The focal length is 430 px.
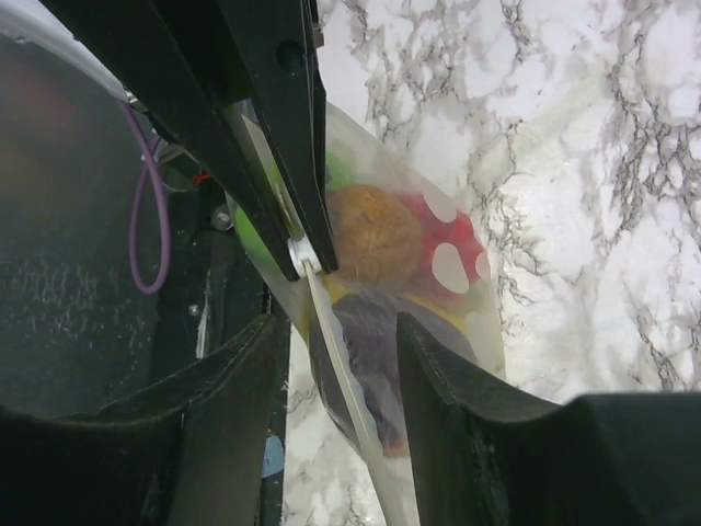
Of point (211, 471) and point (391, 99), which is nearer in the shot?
point (211, 471)

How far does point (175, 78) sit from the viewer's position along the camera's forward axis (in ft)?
0.364

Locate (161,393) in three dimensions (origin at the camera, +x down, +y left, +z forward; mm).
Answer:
(24, 36, 81)

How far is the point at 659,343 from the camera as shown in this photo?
32.5 centimetres

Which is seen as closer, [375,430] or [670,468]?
[670,468]

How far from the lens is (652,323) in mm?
330

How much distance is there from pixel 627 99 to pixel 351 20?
0.295 metres

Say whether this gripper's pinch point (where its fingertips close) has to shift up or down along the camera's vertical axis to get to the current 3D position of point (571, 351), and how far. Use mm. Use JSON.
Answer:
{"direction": "down", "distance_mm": 49}

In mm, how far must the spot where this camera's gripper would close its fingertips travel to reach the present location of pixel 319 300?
14

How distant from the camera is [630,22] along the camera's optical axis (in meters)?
0.392

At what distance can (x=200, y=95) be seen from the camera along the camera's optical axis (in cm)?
11.6

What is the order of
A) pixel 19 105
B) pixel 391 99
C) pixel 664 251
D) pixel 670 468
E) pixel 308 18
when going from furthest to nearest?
pixel 19 105, pixel 391 99, pixel 664 251, pixel 308 18, pixel 670 468

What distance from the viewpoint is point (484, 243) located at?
0.380m

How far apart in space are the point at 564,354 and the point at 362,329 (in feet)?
0.784

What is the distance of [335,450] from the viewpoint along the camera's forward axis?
371 millimetres

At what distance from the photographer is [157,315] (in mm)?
452

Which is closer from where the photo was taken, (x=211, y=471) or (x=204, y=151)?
(x=211, y=471)

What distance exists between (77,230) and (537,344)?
52.0cm

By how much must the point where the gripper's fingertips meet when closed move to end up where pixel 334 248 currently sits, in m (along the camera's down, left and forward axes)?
(-0.026, 0.001, 0.015)

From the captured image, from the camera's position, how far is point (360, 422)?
0.151 metres

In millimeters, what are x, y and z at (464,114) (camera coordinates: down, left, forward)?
(-146, -108, 414)

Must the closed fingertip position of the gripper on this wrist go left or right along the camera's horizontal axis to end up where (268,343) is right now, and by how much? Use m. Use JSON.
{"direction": "left", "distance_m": 0.020}

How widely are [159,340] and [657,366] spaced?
449 millimetres

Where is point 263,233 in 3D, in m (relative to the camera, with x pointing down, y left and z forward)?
(-0.011, 0.032, 0.152)

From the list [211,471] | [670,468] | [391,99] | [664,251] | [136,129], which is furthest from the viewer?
[391,99]

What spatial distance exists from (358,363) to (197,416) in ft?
0.313

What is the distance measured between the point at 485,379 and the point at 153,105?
108 mm
